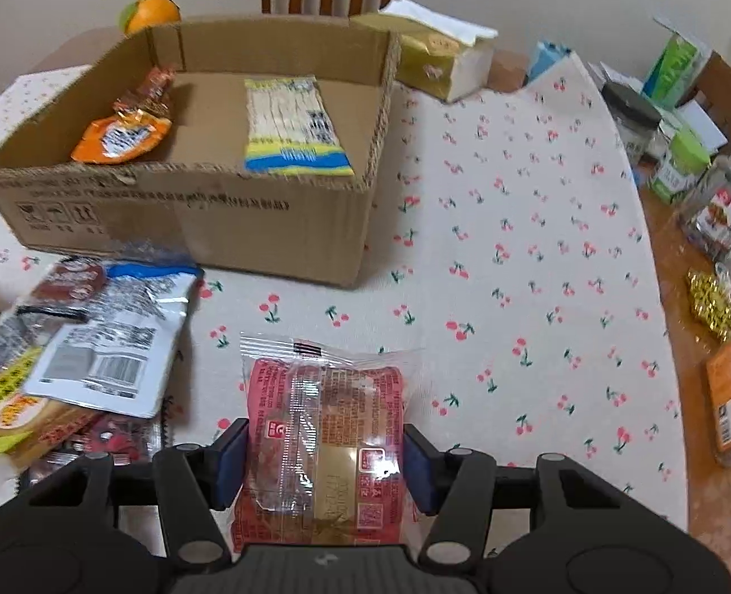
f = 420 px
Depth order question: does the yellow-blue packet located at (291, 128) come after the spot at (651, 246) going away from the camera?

No

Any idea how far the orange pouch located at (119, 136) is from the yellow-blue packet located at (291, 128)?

~136 millimeters

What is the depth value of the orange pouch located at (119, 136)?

~269 millimeters

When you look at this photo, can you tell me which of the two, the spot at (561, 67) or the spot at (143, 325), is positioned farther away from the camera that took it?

The spot at (561, 67)

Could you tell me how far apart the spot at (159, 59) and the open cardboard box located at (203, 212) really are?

~286 millimeters

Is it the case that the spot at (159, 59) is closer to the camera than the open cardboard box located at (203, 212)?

No

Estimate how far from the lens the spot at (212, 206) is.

~196 millimeters

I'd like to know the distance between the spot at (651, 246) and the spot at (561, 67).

~201 millimeters

